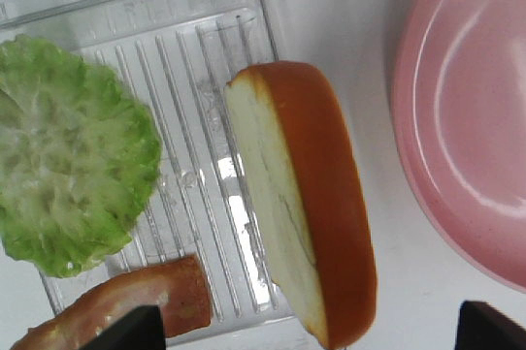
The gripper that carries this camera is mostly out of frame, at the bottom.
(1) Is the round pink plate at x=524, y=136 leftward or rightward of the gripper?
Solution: From what I can see, right.
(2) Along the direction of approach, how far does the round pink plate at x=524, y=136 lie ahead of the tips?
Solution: Approx. 15.3 centimeters.
